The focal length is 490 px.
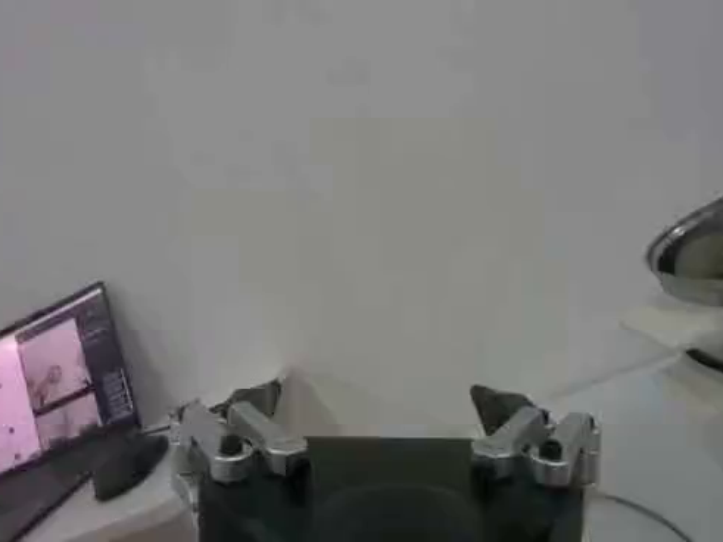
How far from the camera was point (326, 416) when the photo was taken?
2.563 feet

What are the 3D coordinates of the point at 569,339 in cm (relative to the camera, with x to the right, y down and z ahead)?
(29.6, 9.8, 69.6)

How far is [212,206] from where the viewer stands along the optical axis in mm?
750

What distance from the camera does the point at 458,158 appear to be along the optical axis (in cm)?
67.6

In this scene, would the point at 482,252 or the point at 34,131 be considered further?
the point at 34,131

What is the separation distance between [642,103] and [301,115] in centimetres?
45.5

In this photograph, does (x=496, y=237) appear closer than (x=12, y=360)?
Yes

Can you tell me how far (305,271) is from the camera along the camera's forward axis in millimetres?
743

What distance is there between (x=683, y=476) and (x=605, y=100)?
17.66 inches

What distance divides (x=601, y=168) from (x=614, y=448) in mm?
352

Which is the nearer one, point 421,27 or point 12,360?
point 421,27

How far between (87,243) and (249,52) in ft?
1.356

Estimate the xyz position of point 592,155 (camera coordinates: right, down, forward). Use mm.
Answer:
(306, -153, 647)

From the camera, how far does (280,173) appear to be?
2.371 ft

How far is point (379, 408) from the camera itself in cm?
76.4

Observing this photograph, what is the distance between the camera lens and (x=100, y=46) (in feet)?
2.415

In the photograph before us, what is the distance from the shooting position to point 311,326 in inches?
29.81
